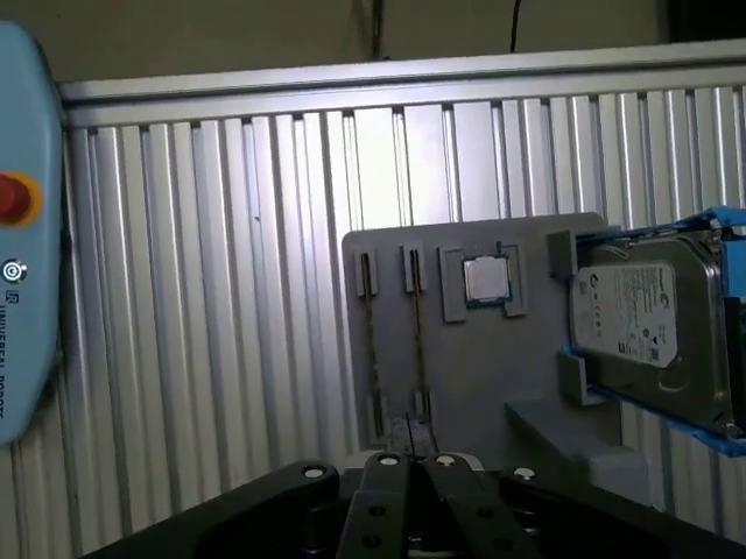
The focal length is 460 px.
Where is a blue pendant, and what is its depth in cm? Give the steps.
Position in the image: (23, 233)
Edges: (31, 39), (31, 418)
Span in the image = 418 − 39 = 379 px
Actual span ≈ 26.5 cm
Distance from the camera = focal length × actual span ÷ span in the image = 460 × 26.5 ÷ 379 = 32.2 cm
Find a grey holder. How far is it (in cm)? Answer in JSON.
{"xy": [466, 372], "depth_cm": 35.8}
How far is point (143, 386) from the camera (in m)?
0.36
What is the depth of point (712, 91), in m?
0.37
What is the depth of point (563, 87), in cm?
36.5
